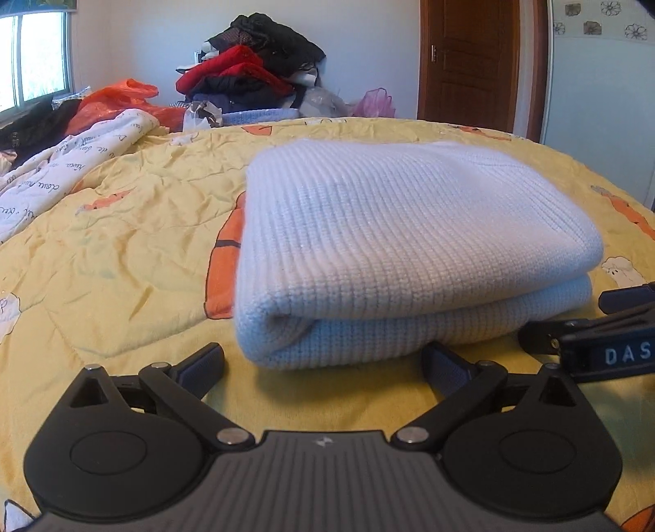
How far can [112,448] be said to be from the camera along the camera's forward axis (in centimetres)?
4.6

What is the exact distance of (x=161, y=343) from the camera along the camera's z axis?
155 mm

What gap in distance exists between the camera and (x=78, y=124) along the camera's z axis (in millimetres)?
678

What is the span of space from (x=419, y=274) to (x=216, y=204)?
23.9cm

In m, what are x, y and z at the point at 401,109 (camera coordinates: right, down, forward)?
(0.636, -1.334, 2.198)

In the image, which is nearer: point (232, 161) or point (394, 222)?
point (394, 222)

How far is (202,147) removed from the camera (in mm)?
497

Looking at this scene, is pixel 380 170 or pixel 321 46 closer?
pixel 380 170

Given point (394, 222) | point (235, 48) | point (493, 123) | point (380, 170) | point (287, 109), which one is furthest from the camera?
point (493, 123)

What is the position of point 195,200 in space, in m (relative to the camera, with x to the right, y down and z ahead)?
(-0.138, -0.078, 0.306)

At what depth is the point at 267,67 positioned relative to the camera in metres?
1.56

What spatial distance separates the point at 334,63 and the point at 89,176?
2222 millimetres

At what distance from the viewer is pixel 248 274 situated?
12.9cm

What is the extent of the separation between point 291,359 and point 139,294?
0.13m

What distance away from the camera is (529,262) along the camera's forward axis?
5.25 inches

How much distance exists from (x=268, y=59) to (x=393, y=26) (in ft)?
3.58

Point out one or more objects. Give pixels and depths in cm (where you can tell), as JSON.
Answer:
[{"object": "brown door", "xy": [467, 61], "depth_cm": 187.4}, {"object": "orange bag", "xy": [118, 98], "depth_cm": 72.8}, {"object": "folded white knit sweater", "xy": [409, 229], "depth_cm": 14.7}, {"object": "yellow cartoon-print bed cover", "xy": [123, 246], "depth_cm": 23.3}, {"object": "pale wardrobe", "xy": [602, 90]}, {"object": "white printed quilt", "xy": [61, 180]}]

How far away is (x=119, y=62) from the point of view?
70.74 inches
